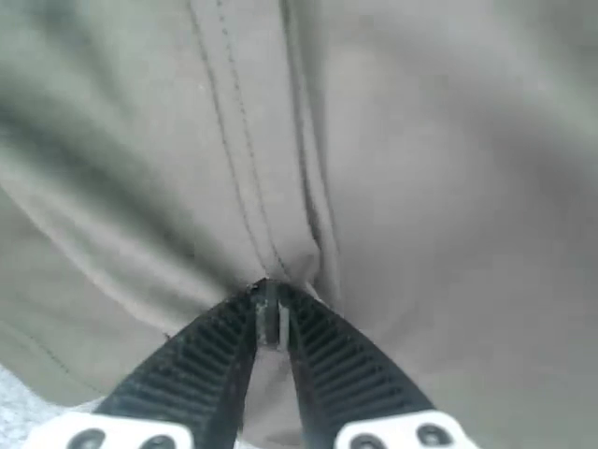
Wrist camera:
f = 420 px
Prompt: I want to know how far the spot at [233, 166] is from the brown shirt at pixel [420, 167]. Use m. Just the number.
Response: 0.052

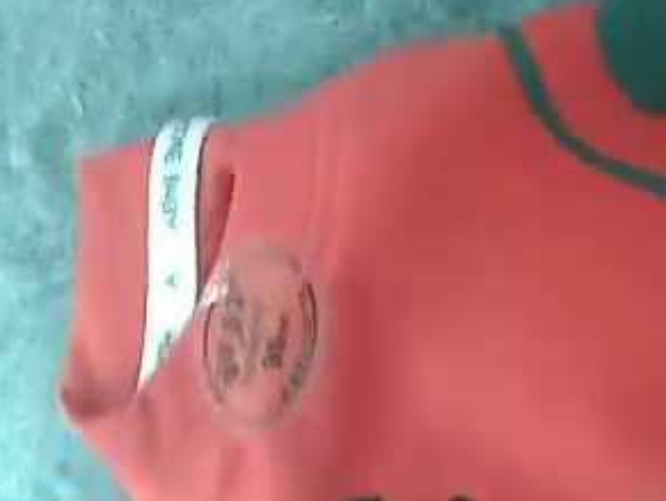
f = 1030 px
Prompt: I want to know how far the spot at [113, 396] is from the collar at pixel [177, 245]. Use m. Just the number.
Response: 0.034

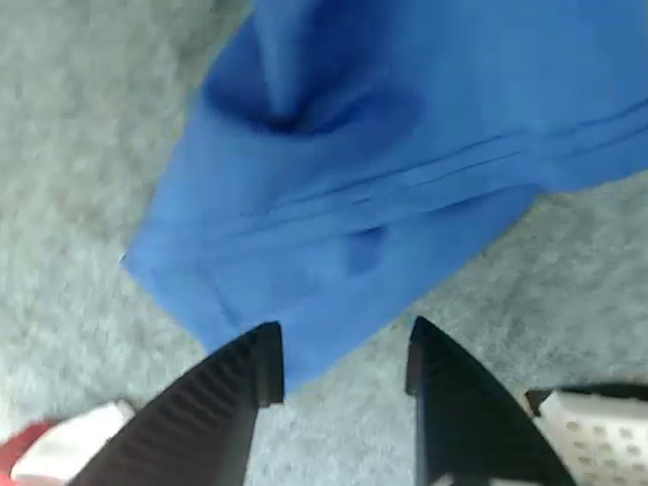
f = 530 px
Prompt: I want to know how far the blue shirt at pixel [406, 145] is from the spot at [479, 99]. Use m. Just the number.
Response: 0.030

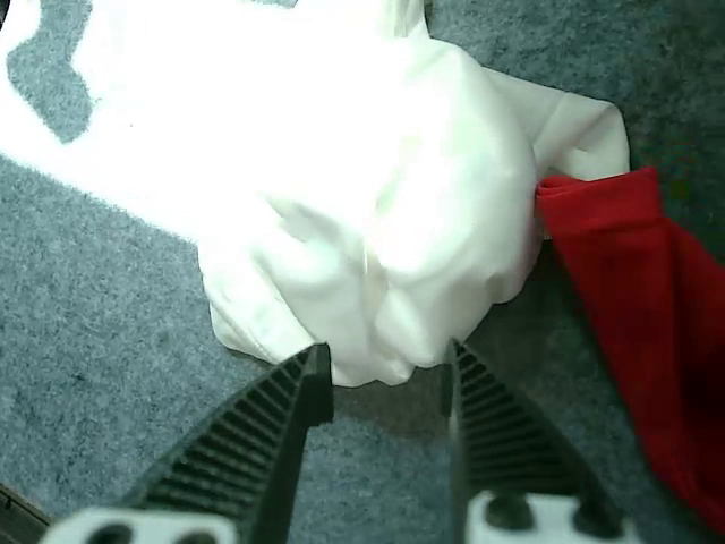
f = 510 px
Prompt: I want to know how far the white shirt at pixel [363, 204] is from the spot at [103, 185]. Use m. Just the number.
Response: 0.191

